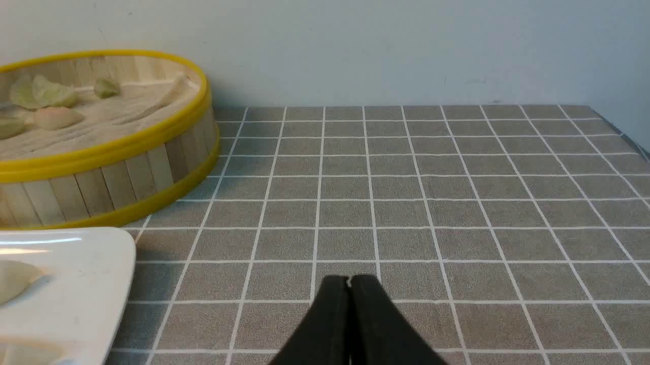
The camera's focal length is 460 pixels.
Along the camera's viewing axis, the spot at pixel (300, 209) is 15.3 in out.
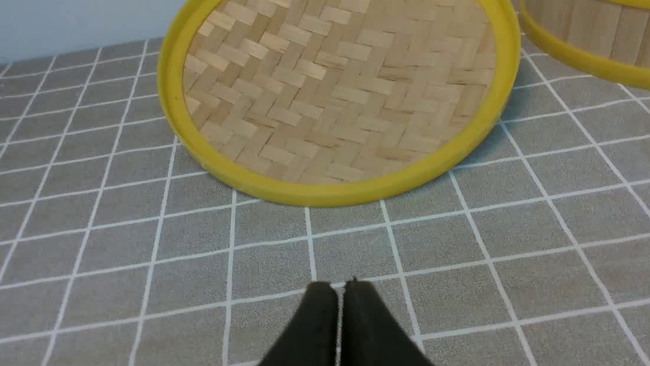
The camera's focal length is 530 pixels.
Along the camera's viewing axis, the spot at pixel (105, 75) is 19.6 in out.
